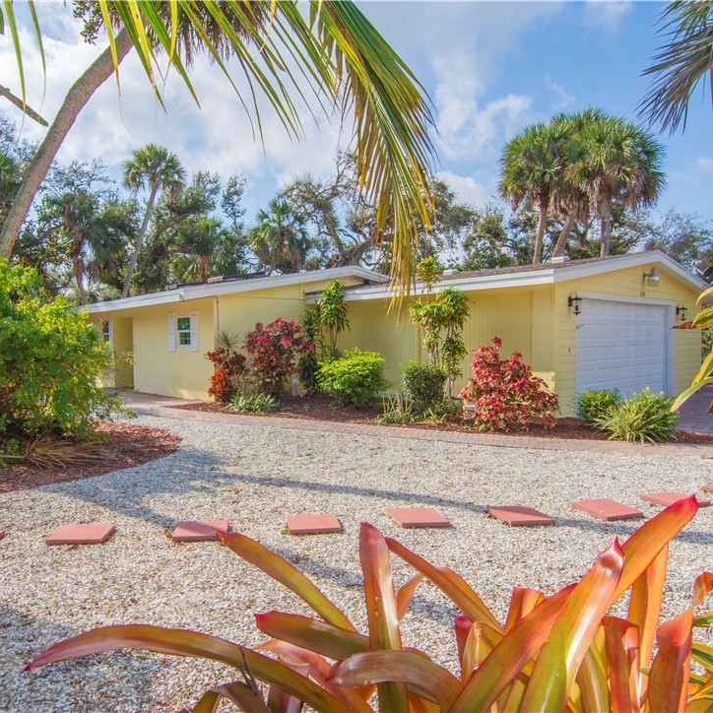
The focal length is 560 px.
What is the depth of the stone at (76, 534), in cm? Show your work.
Endpoints: (50, 534), (113, 534)
Real size: about 49.8 cm
Apparent size = 113 - 50 = 63 px
Depth = focal length * real size / apparent size = 560 * 49.8 / 63 = 442.7 cm
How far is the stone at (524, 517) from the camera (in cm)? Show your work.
Endpoints: (488, 516), (550, 516)
Real size: about 53.2 cm
Apparent size = 550 - 488 = 62 px
Depth = focal length * real size / apparent size = 560 * 53.2 / 62 = 480.5 cm
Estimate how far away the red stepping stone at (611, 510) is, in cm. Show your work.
Endpoints: (573, 508), (637, 509)
Real size: about 56.3 cm
Apparent size = sqrt((637 - 573)^2 + (509 - 508)^2) = 64 px
Depth = focal length * real size / apparent size = 560 * 56.3 / 64 = 492.6 cm
